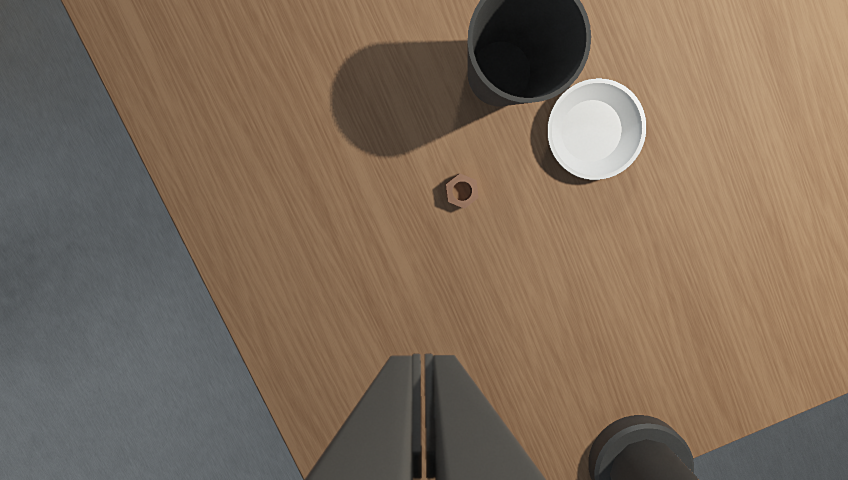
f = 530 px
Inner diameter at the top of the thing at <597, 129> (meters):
0.075
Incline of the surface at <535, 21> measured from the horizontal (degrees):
84
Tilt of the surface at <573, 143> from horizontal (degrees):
0
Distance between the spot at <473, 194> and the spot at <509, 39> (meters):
0.129
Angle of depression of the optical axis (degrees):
83
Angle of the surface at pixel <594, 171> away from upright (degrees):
41
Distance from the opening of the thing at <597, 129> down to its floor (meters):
0.014
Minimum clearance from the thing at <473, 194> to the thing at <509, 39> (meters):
0.061
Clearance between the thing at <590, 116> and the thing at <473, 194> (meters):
0.066
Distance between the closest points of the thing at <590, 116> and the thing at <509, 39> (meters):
0.022
